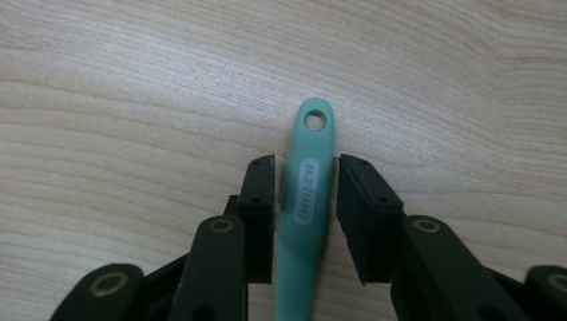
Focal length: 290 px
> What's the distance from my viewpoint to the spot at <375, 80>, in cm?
From the lens, the spot at <375, 80> is about 11.1 centimetres away.
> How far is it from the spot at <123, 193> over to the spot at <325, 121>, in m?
Measured in 3D, the distance from the spot at <123, 193> to the spot at <325, 121> is 0.085 metres.
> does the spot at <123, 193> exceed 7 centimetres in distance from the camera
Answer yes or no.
Yes
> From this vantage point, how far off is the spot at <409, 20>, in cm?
In this image, the depth of the spot at <409, 20> is roughly 11.0 centimetres.
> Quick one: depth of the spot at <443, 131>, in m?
Relative to the camera, the spot at <443, 131> sits at a depth of 0.111 metres.
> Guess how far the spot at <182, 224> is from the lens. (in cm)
The z-distance from the camera to the spot at <182, 224> is 11.6 centimetres.
